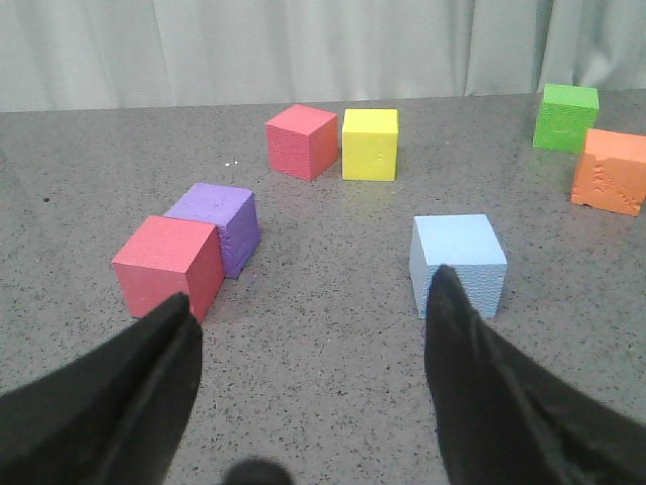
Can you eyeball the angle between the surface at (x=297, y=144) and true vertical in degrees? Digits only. 1
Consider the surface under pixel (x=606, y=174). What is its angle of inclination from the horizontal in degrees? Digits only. 89
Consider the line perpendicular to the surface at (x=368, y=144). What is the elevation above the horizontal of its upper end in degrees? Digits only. 2
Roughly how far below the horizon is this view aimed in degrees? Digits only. 39
